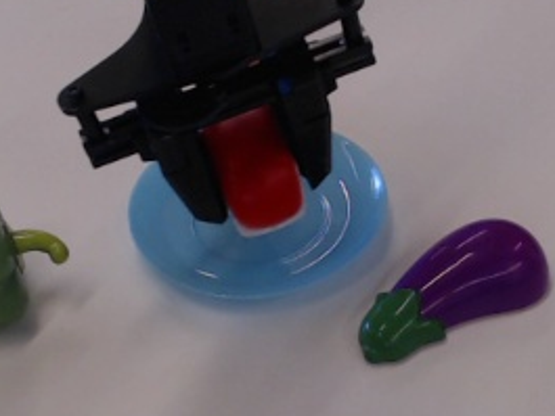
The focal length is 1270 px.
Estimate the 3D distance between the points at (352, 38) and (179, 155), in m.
0.07
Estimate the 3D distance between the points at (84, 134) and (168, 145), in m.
0.03
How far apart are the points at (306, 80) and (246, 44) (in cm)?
2.6
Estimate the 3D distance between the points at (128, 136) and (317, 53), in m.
0.07
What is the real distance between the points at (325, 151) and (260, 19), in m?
0.05
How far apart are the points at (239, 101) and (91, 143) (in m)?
0.05
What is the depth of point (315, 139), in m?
0.44
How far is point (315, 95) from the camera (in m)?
0.42
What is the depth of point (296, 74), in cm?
41.6
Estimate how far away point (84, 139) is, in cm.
41.8
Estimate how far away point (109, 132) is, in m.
0.42
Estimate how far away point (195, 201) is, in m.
0.44
